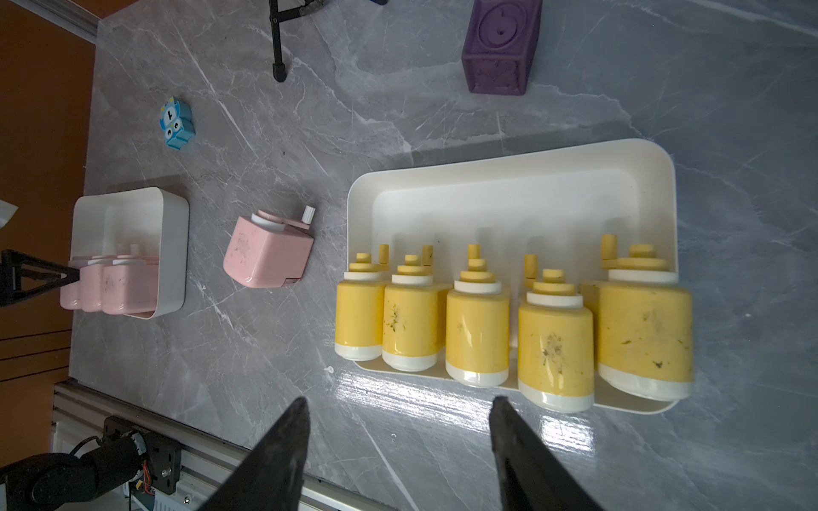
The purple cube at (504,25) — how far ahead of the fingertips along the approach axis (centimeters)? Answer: 23.1 centimeters.
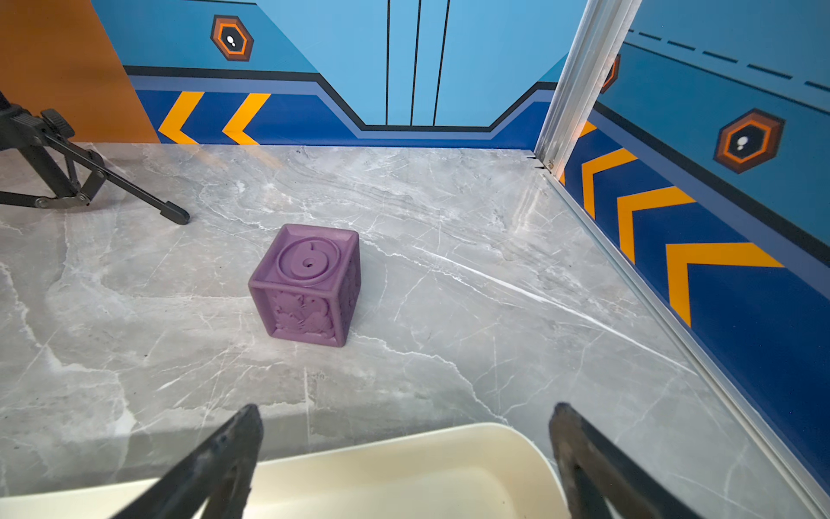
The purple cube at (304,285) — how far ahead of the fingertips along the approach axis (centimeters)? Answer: 8.6 centimeters.
